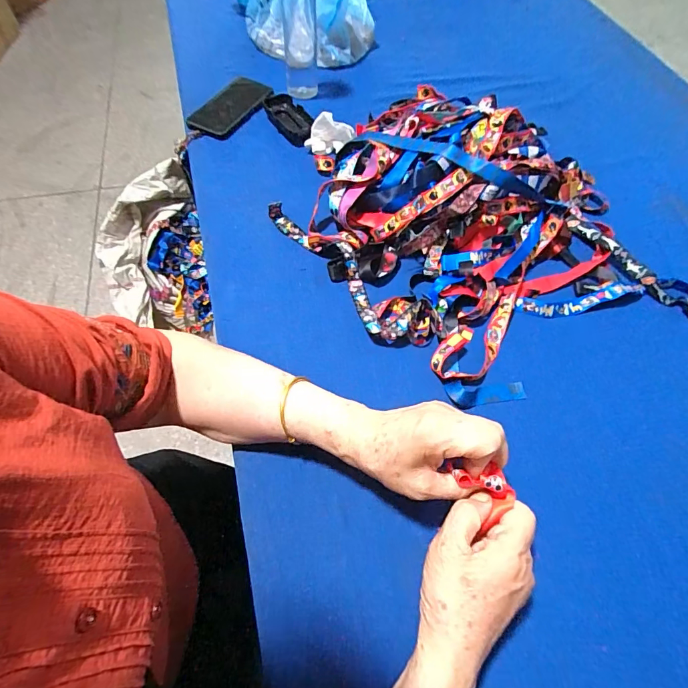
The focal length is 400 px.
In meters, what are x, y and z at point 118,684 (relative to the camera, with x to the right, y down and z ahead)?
(-0.139, 0.211, 0.248)

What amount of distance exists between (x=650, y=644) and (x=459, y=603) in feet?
0.69

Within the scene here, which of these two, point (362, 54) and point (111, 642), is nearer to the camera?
point (111, 642)

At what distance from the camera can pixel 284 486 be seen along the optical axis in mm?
402

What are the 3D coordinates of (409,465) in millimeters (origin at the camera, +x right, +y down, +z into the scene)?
(53, 98, 324)

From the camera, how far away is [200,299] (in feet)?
3.89

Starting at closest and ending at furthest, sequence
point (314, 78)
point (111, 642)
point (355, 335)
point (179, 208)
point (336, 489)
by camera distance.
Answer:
1. point (111, 642)
2. point (336, 489)
3. point (355, 335)
4. point (314, 78)
5. point (179, 208)

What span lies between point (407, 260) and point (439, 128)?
192 mm

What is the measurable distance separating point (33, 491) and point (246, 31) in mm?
982

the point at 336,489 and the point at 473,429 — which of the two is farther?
the point at 336,489

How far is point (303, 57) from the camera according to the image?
79.0 centimetres

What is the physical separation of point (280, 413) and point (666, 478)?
0.42 m

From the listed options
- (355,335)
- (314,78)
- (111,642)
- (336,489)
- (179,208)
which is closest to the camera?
(111,642)

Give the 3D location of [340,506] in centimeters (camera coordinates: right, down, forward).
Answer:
(-0.3, 15.8, 39.0)

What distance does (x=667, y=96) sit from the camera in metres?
0.75

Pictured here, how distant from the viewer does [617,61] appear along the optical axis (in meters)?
0.85

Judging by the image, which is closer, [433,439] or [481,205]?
[433,439]

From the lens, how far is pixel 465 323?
1.659ft

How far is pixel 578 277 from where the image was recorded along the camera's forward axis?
553 mm

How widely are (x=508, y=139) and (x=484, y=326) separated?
25.9cm

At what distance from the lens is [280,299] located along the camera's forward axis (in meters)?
0.53

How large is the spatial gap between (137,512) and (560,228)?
1.943 ft

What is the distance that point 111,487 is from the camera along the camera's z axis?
0.904 feet
